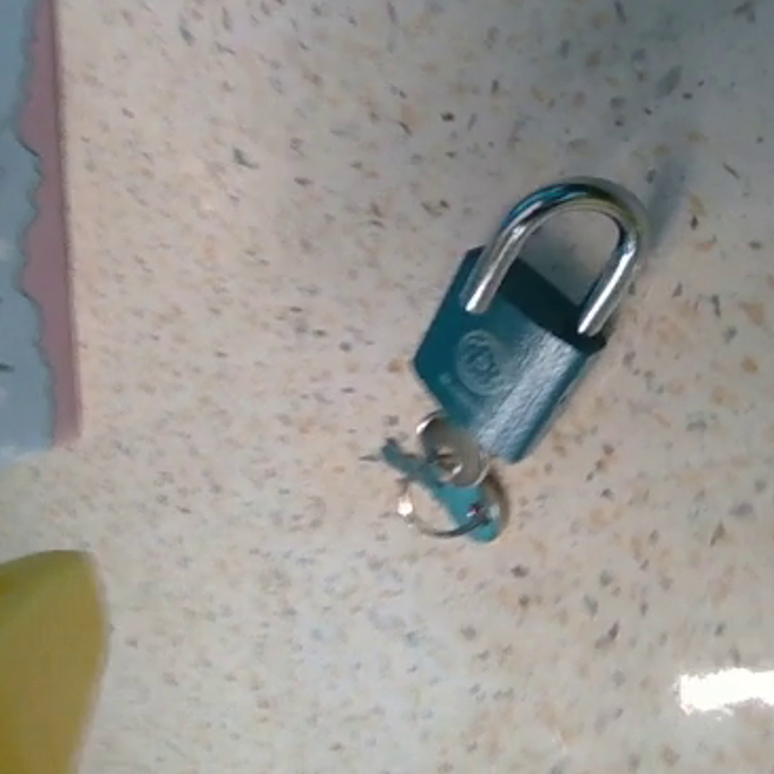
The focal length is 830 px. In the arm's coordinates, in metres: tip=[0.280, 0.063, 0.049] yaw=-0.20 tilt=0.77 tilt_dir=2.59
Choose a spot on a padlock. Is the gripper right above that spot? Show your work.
Padlock: at (529, 337)
Going straight down, the gripper lands at: (634, 475)
Offset right in the picture ≈ -0.011 m
Offset up in the picture ≈ 0.021 m
Picture right, in the arm's axes = (cos(yaw), sin(yaw)) = (cos(-0.20), sin(-0.20)) = (0.980, -0.199)
Picture up, in the arm's axes = (-sin(yaw), cos(yaw)) = (0.199, 0.980)
Move = offset right × picture right + offset up × picture up = -0.011 × (0.980, -0.199) + 0.021 × (0.199, 0.980) = (-0.007, 0.023) m
Goal = tip + move = (0.280, 0.063) + (-0.007, 0.023) = (0.273, 0.086) m
Distance to move = √((-0.007)² + 0.023²) = 0.024 m
Lined up (within 0.02 m)? 0.024 ≥ 0.02, so no
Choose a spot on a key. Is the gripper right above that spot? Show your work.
Key: at (438, 478)
Going straight down, the gripper lands at: (634, 475)
Offset right in the picture ≈ -0.038 m
Offset up in the picture ≈ -0.012 m
Picture right, in the arm's axes = (cos(yaw), sin(yaw)) = (cos(-0.20), sin(-0.20)) = (0.980, -0.199)
Picture up, in the arm's axes = (-sin(yaw), cos(yaw)) = (0.199, 0.980)
Move = offset right × picture right + offset up × picture up = -0.038 × (0.980, -0.199) + (-0.012) × (0.199, 0.980) = (-0.040, -0.004) m
Goal = tip + move = (0.280, 0.063) + (-0.040, -0.004) = (0.240, 0.059) m
Distance to move = √((-0.040)² + (-0.004)²) = 0.040 m
Lined up (within 0.02 m)? 0.040 ≥ 0.02, so no
